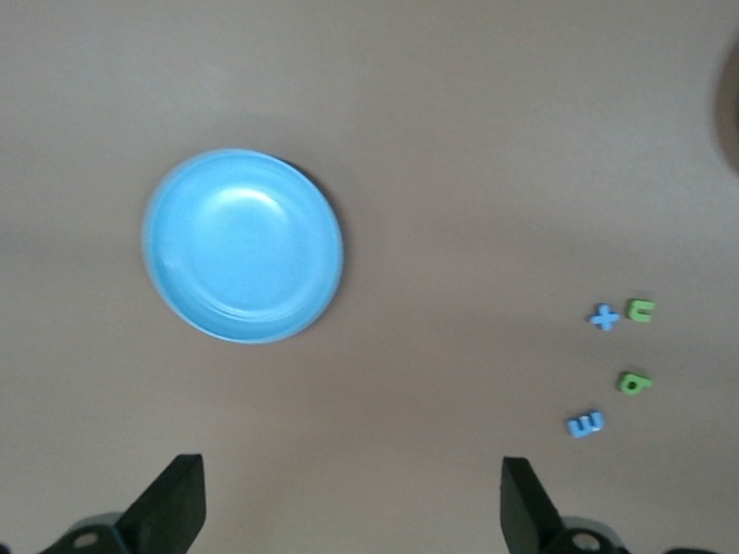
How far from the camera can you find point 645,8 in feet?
1.576

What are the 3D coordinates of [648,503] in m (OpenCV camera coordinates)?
(0.347, 0.283, 0.603)

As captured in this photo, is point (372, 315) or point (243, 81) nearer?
point (243, 81)

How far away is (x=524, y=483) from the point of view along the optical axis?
0.128 m

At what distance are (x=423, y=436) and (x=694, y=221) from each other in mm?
380

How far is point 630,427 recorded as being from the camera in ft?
1.904

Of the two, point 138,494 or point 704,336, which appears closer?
point 704,336

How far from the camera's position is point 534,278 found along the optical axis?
1.778 feet

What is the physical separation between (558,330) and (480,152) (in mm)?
215

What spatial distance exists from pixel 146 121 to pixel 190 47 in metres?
0.086

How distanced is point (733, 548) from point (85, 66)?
3.068 ft

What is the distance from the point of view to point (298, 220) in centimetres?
53.0

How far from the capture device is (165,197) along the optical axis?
514 mm

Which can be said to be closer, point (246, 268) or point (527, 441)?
point (246, 268)

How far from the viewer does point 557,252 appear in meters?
0.535

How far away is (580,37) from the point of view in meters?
0.488

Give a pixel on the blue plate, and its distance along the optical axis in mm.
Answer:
(243, 246), 538 mm

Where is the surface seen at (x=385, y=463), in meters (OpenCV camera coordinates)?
(0.020, 0.226, 0.601)
